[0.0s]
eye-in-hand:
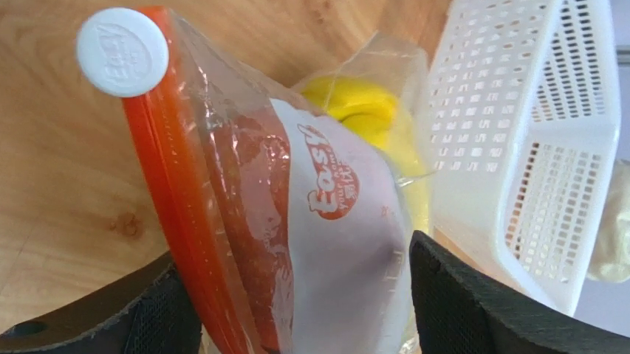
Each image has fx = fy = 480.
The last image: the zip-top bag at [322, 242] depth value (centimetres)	12.0
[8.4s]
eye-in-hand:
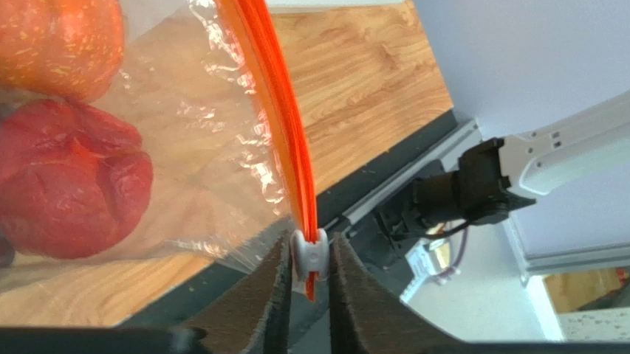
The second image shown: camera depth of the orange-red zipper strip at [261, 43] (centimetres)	12.6
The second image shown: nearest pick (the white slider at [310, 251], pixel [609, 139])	white slider at [310, 251]
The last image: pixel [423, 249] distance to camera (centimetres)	62.7
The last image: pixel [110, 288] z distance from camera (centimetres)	32.0
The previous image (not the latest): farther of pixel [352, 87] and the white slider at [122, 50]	pixel [352, 87]
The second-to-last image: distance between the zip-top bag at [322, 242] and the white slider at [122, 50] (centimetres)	6.5
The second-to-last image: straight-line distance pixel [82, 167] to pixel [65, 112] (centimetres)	2.3
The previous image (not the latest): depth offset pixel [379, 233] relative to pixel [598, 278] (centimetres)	-55.6
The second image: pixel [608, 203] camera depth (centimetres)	77.8
